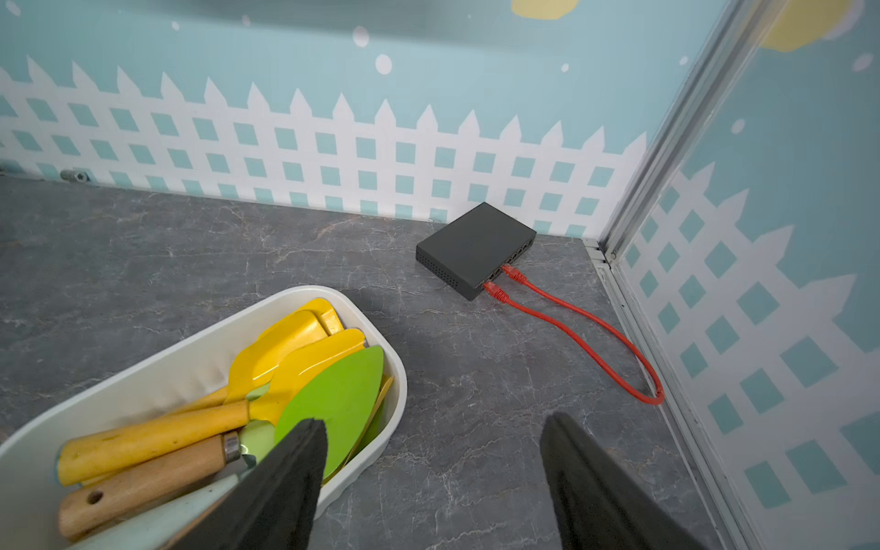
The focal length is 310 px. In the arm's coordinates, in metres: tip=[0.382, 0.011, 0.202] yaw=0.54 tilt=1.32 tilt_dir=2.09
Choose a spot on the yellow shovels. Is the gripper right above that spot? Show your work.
Yellow shovels: pixel (285, 342)
Going straight down, the gripper lands: below the image
Gap right in the image ≈ -0.127 m
Gap up in the image ≈ 0.132 m
Image right, in the arm's axes = (cos(yaw), sin(yaw)) = (cos(0.54), sin(0.54)) = (0.858, 0.514)
Image up, in the arm's axes = (-sin(yaw), cos(yaw)) = (-0.514, 0.858)
Move = gap right × image right + gap up × image up = -0.127 × (0.858, 0.514) + 0.132 × (-0.514, 0.858) = (-0.177, 0.048) m
Target = tip + move = (0.382, 0.011) + (-0.177, 0.048) = (0.205, 0.059) m
Distance to move = √((-0.177)² + 0.048²) = 0.183 m
Lined up (within 0.02 m)? 0.183 ≥ 0.02, so no
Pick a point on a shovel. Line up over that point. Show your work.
Shovel: pixel (307, 364)
Going straight down, the gripper lands: below the image
Gap right in the image ≈ -0.101 m
Gap up in the image ≈ 0.114 m
Image right, in the arm's axes = (cos(yaw), sin(yaw)) = (cos(0.54), sin(0.54)) = (0.858, 0.514)
Image up, in the arm's axes = (-sin(yaw), cos(yaw)) = (-0.514, 0.858)
Move = gap right × image right + gap up × image up = -0.101 × (0.858, 0.514) + 0.114 × (-0.514, 0.858) = (-0.145, 0.046) m
Target = tip + move = (0.382, 0.011) + (-0.145, 0.046) = (0.237, 0.057) m
Distance to move = √((-0.145)² + 0.046²) = 0.152 m
Lined up before the move (within 0.02 m)? 0.152 ≥ 0.02, so no
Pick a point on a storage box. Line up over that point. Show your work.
Storage box: pixel (156, 381)
Going straight down, the gripper lands: below the image
Gap right in the image ≈ -0.207 m
Gap up in the image ≈ 0.087 m
Image right, in the arm's axes = (cos(yaw), sin(yaw)) = (cos(0.54), sin(0.54)) = (0.858, 0.514)
Image up, in the arm's axes = (-sin(yaw), cos(yaw)) = (-0.514, 0.858)
Move = gap right × image right + gap up × image up = -0.207 × (0.858, 0.514) + 0.087 × (-0.514, 0.858) = (-0.222, -0.032) m
Target = tip + move = (0.382, 0.011) + (-0.222, -0.032) = (0.160, -0.021) m
Distance to move = √((-0.222)² + (-0.032)²) = 0.224 m
Lined up before the move (within 0.02 m)? 0.224 ≥ 0.02, so no
